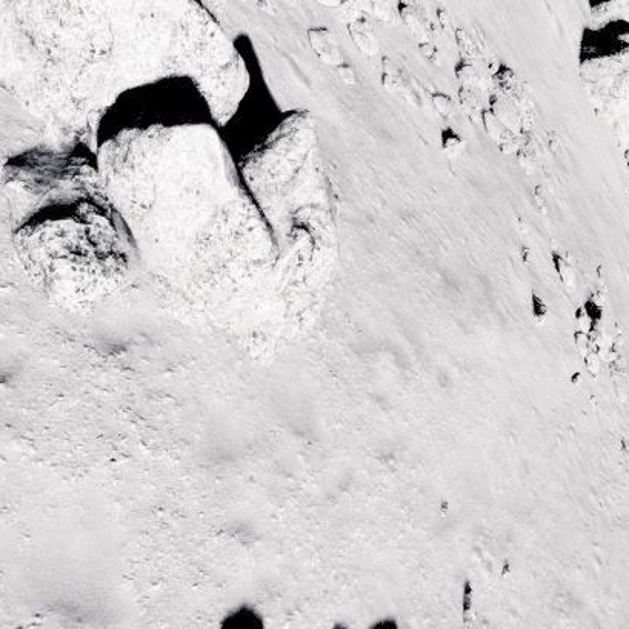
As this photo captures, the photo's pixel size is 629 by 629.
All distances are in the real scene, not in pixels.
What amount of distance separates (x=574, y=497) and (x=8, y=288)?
52.4 ft

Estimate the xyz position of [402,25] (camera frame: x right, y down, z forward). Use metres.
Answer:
(2.49, -8.39, 15.57)

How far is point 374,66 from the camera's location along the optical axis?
13941mm

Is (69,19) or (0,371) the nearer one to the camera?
(0,371)

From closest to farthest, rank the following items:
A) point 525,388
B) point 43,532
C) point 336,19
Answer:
point 43,532 < point 336,19 < point 525,388

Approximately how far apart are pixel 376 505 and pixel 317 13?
11.6 m

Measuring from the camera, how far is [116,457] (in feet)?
19.8

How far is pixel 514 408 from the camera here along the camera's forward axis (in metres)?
14.0

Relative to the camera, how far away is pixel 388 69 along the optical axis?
14153mm

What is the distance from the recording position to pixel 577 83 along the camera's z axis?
25.6 m

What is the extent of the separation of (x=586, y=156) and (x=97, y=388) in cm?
2461

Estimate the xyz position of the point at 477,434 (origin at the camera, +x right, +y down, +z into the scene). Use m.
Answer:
(3.99, 3.03, 12.28)

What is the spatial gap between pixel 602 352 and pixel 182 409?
17811mm

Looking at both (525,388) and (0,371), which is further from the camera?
(525,388)

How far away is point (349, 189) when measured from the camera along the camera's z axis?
38.0ft

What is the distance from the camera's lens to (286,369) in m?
8.59

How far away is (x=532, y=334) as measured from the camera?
631 inches

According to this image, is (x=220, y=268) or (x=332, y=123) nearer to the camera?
(x=220, y=268)

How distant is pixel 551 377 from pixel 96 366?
14476mm

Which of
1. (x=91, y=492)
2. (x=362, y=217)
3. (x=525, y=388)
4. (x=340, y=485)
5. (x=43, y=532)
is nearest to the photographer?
(x=43, y=532)

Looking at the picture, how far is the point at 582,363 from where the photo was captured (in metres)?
18.3

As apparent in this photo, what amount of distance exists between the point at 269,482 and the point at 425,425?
15.0ft

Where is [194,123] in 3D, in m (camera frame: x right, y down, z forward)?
(-1.40, -2.16, 5.80)
